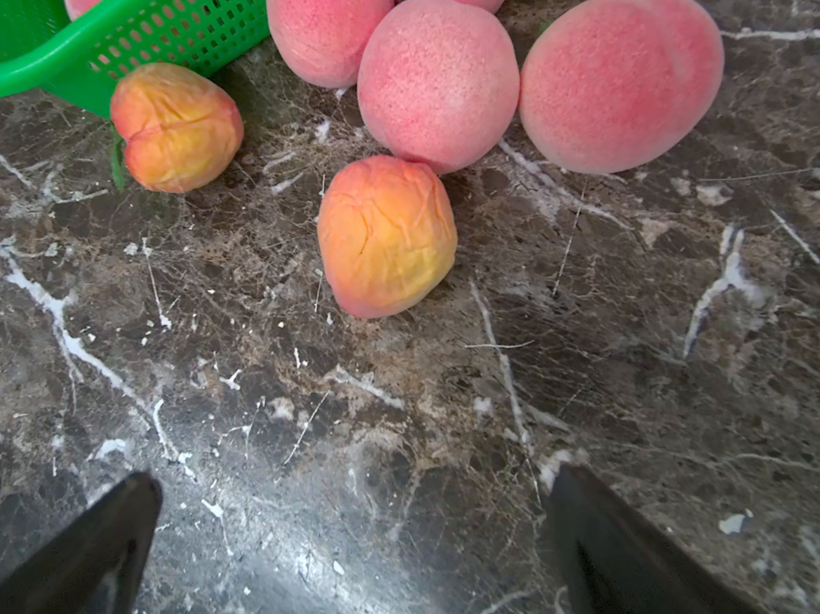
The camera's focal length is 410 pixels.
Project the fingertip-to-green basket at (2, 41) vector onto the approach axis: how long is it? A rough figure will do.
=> 9 inches.
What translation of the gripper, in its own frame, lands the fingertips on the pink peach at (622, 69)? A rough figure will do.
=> It's 4 inches right, 3 inches up and 5 inches forward.
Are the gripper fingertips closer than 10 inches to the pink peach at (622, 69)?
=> Yes.
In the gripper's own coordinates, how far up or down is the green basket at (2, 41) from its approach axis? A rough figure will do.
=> Up: 3 inches.
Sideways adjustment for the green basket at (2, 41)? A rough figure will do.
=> Left: 9 inches.
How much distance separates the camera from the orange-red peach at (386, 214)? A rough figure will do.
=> 7 inches.
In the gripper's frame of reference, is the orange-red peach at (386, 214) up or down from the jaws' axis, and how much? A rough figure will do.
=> Up: 1 inch.
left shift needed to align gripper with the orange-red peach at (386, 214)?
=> No.
